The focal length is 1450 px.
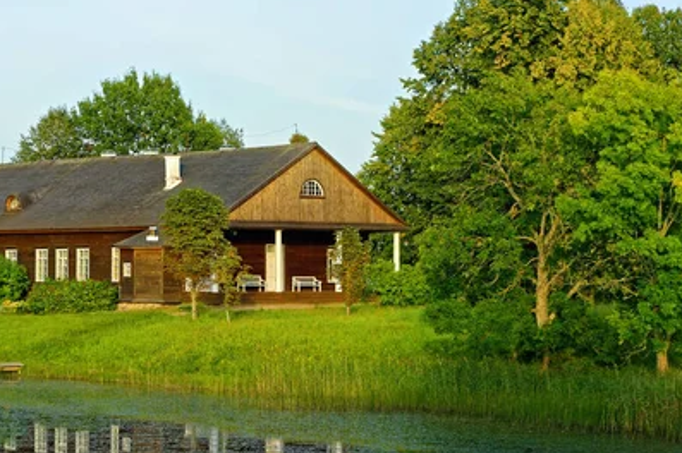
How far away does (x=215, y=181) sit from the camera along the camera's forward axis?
49536mm

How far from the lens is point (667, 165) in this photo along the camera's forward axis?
28.1m

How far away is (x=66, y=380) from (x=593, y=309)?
40.2ft

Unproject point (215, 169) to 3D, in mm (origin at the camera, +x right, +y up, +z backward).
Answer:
(-4410, 2024, -50807)

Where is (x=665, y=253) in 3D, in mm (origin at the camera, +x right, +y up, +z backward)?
(6134, -502, -27675)

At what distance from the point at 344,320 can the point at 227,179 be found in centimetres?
1178

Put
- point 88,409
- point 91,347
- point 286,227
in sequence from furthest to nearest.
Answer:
point 286,227 > point 91,347 > point 88,409

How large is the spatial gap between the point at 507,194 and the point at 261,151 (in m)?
22.0

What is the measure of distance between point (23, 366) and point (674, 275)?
16.1 metres

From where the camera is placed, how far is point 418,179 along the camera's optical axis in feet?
175

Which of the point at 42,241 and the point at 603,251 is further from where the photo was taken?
the point at 42,241

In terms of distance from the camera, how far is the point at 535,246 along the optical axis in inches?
1243

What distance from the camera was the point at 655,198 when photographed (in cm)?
2842

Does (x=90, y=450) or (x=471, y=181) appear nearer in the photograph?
(x=90, y=450)

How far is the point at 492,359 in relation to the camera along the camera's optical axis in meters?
28.6

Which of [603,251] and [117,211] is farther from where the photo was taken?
[117,211]

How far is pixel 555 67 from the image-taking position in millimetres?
50052

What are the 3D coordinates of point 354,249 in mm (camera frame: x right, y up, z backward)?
(420, -711, -44475)

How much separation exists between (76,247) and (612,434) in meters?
30.1

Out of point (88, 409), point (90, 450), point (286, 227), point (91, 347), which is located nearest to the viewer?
point (90, 450)

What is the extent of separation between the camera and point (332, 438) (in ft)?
77.9

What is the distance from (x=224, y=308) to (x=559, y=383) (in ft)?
64.4

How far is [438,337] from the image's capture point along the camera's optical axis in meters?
32.6
